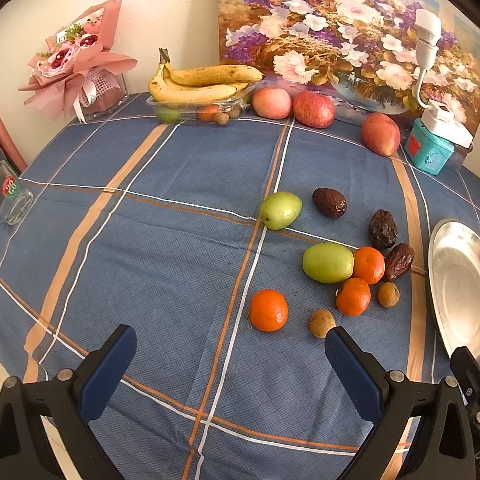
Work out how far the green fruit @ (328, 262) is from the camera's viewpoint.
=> 19.0 cm
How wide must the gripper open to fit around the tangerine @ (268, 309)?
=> 3.1 cm
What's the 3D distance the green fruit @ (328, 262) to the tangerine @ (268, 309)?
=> 6.9 cm
